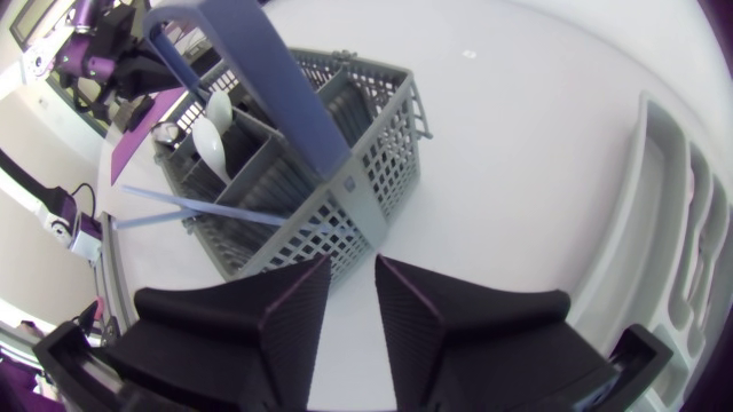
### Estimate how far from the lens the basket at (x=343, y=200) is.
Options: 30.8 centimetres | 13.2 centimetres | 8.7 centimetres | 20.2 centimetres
13.2 centimetres

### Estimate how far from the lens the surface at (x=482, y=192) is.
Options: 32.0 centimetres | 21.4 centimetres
21.4 centimetres

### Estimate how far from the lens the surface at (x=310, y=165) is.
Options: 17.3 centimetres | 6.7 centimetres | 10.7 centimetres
10.7 centimetres

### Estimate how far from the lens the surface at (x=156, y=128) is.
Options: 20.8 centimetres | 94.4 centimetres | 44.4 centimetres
20.8 centimetres

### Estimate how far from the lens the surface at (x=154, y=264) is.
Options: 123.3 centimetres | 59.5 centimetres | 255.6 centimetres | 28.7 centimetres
28.7 centimetres

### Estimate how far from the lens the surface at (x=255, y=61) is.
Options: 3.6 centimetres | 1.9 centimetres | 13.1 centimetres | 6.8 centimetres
6.8 centimetres

